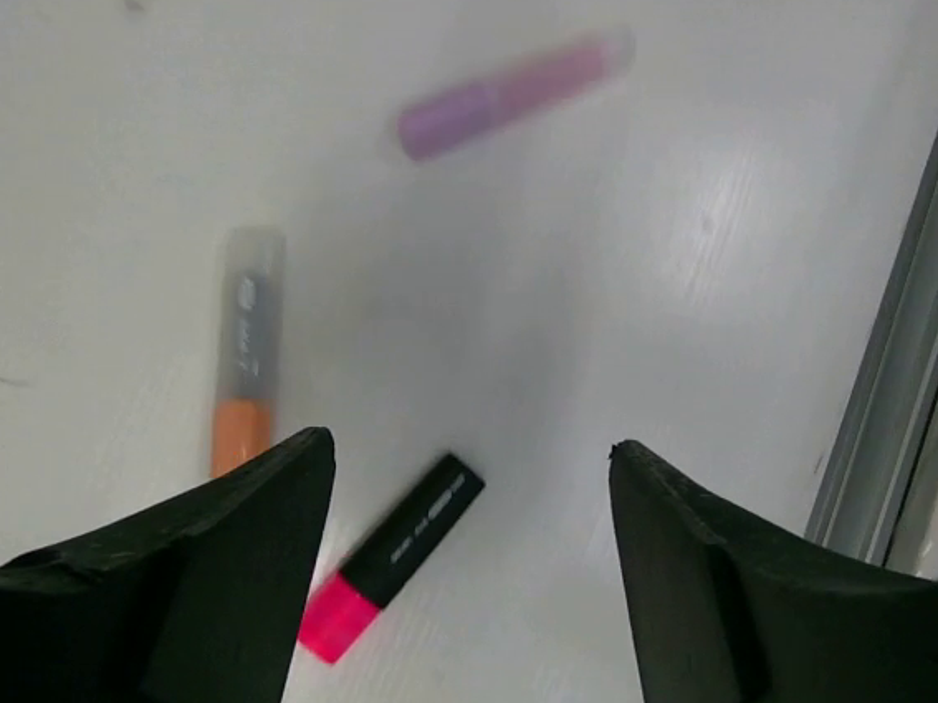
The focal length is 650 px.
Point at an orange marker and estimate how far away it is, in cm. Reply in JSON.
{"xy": [242, 422], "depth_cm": 27.1}
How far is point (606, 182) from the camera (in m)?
0.32
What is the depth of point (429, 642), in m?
0.30
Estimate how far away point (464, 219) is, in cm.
30.3
